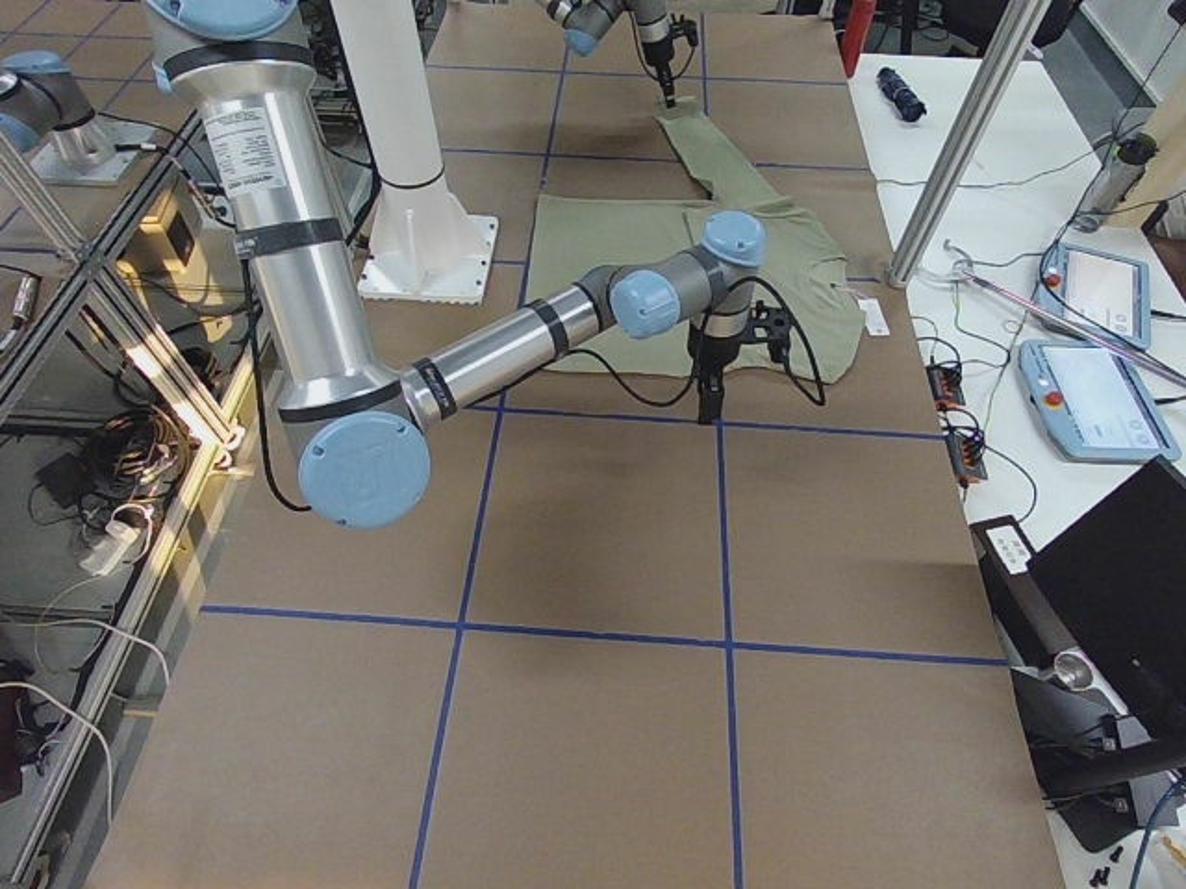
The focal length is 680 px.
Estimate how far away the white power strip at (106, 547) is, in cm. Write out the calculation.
Edges: (87, 568), (126, 526)
Actual span ≈ 15.8 cm
Apparent span = √((126 - 87)² + (568 - 526)²) = 57 px
Distance from the camera = focal length · actual span / apparent span = 680 · 15.8 / 57 = 188.5 cm
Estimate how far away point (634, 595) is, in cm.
104.5
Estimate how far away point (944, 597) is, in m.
1.046
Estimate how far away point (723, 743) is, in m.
0.927
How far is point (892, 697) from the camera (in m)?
0.960
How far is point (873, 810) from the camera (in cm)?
87.9
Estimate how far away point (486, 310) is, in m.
1.399
